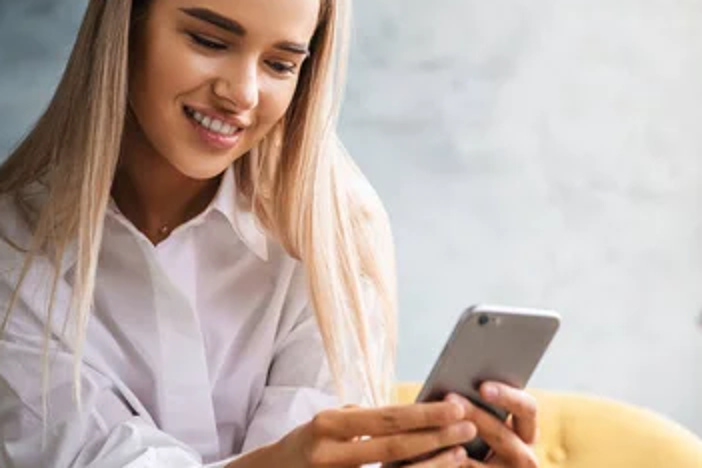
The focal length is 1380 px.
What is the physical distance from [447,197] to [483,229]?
0.29 feet

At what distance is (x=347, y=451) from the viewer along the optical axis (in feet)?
3.39

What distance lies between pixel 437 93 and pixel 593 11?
38cm

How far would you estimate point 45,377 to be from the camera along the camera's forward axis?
49.0 inches

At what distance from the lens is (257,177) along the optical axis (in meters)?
1.46

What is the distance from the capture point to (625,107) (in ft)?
8.81

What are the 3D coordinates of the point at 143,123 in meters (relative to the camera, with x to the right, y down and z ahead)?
(-0.21, -0.11, 1.39)

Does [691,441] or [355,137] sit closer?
[691,441]

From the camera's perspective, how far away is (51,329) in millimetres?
1297

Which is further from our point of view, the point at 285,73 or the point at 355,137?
the point at 355,137

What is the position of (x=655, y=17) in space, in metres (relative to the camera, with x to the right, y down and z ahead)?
(0.59, -0.42, 2.74)

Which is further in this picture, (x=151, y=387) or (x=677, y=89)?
(x=677, y=89)

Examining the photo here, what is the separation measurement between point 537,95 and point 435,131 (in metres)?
0.23

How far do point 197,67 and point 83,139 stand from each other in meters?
0.13

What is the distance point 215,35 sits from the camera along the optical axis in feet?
4.34

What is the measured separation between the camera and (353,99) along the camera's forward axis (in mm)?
2488

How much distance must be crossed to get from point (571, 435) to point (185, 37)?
0.98 meters

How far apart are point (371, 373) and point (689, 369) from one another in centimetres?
143

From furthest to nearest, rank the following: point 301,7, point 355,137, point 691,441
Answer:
point 355,137
point 691,441
point 301,7

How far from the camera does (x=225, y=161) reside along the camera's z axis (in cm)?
137

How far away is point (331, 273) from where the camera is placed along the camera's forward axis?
1369mm

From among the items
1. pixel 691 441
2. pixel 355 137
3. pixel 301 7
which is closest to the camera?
pixel 301 7

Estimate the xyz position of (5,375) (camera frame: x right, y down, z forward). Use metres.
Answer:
(-0.33, 0.13, 1.29)
